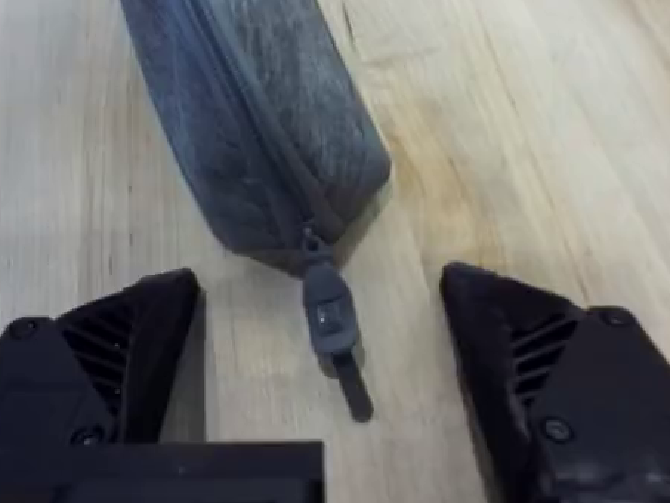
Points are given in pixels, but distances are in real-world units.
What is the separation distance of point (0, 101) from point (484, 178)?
23.4cm

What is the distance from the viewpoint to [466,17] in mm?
273

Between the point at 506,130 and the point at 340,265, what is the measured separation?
9.8 cm

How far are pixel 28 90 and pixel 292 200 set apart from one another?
175mm

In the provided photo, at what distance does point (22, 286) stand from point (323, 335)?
0.13 meters

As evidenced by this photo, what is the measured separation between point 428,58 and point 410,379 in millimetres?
156

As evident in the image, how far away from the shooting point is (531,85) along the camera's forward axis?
252 millimetres

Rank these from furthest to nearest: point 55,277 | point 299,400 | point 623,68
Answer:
1. point 623,68
2. point 55,277
3. point 299,400

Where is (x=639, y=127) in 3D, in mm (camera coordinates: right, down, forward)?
(133, -54, 240)

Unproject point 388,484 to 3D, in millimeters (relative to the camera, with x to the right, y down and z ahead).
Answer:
(17, 77, 180)

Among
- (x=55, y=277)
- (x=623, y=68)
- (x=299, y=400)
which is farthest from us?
(x=623, y=68)

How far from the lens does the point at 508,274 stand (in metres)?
0.21

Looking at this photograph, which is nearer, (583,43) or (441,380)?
(441,380)

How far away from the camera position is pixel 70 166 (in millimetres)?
241

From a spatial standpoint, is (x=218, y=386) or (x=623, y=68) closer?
(x=218, y=386)

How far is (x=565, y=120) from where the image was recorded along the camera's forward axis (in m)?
0.24

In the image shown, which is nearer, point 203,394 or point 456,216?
point 203,394

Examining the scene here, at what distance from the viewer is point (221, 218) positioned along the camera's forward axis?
20.0 cm

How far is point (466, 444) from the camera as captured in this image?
0.607 feet

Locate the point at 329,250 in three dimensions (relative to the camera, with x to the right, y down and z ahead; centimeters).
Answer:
(-0.2, 0.0, 19.5)

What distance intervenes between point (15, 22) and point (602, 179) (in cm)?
30.4

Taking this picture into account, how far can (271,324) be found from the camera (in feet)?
0.67

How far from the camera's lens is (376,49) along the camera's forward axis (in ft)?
0.87
